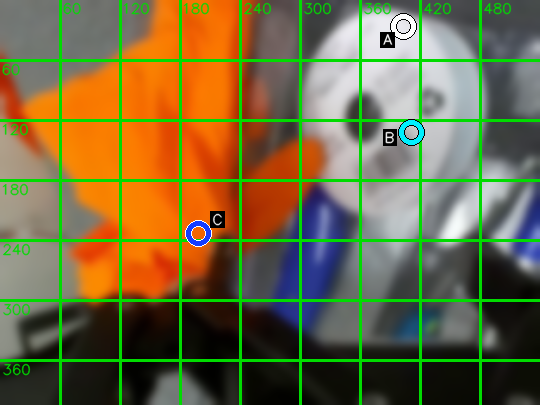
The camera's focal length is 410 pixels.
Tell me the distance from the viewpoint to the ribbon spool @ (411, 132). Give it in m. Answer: approximately 0.163 metres
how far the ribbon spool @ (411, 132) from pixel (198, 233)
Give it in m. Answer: approximately 0.094 metres
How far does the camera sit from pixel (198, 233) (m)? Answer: approximately 0.167 metres
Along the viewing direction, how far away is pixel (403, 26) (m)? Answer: approximately 0.163 metres
